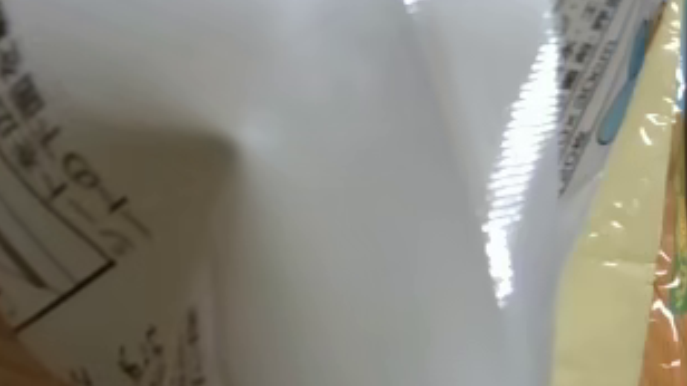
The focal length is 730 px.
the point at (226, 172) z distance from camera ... 6.5 cm
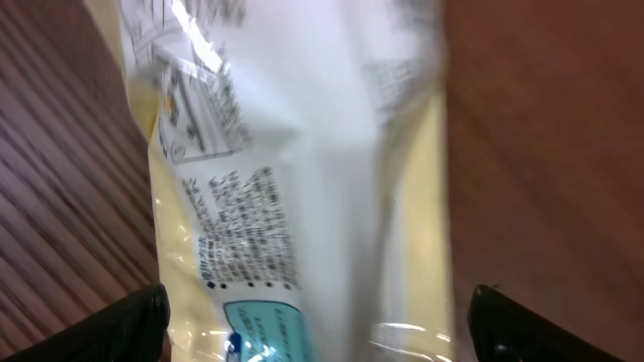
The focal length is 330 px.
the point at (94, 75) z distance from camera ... 13.1 cm
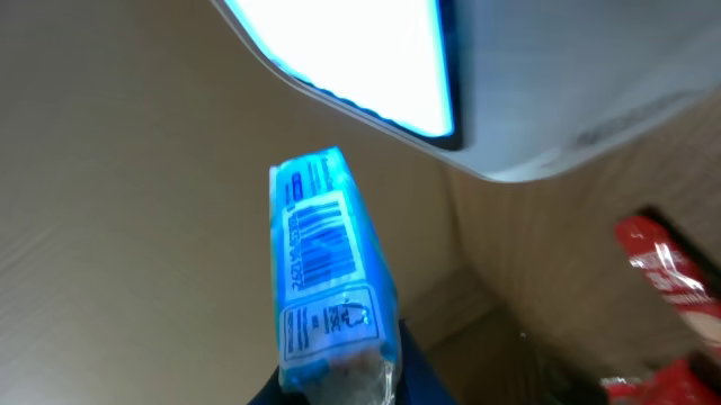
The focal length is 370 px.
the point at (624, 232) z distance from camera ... 16.8 cm
